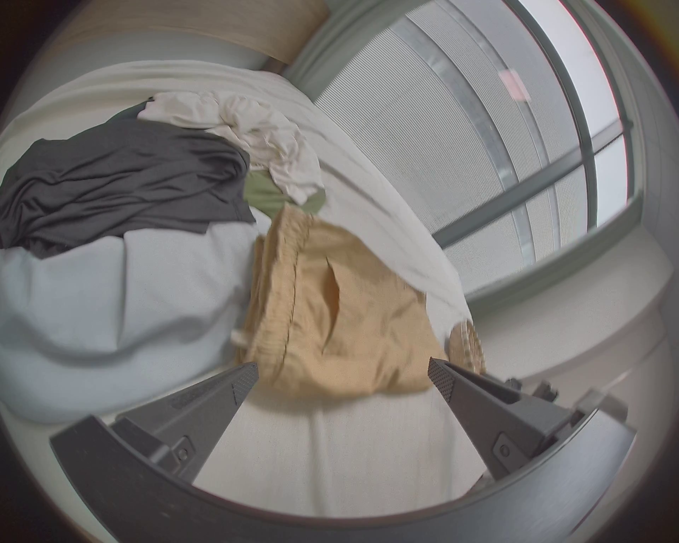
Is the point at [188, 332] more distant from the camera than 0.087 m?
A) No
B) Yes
B)
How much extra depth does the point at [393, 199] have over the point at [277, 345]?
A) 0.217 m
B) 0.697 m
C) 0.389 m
B)
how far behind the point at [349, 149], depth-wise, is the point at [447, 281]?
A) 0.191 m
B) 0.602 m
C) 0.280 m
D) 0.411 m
A)
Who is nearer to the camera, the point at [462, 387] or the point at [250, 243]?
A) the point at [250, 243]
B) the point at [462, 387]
B)
